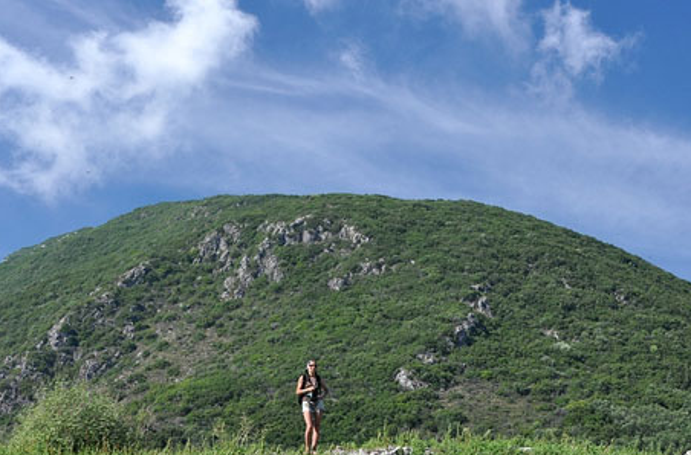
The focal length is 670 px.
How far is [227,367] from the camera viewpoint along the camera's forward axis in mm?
77552

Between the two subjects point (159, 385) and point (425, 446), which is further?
point (159, 385)

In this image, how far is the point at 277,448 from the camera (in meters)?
15.9

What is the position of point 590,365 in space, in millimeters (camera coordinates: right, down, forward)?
(25028, 14417, 70964)

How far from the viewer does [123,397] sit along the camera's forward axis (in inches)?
2859

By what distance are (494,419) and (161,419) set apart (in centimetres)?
3077

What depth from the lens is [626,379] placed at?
214ft

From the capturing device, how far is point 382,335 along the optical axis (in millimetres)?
79417

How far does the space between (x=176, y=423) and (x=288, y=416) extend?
1122cm

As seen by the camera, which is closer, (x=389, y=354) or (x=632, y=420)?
(x=632, y=420)

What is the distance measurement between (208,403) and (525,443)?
177 ft

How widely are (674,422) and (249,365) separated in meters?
44.2

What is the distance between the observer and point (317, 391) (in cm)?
1634

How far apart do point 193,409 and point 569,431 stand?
34.9m

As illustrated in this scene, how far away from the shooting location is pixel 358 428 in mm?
55631

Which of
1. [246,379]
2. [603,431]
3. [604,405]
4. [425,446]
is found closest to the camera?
[425,446]

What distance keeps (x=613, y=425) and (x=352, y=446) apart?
1507 inches

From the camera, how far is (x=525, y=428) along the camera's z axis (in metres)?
51.7

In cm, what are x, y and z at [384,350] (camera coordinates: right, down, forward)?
(422, 1393, 7529)

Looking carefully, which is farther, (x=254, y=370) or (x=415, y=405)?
(x=254, y=370)

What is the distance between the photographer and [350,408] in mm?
60337

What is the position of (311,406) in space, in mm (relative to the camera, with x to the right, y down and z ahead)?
(-862, 4428, 16259)

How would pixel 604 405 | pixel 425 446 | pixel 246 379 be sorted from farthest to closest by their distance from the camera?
pixel 246 379 → pixel 604 405 → pixel 425 446
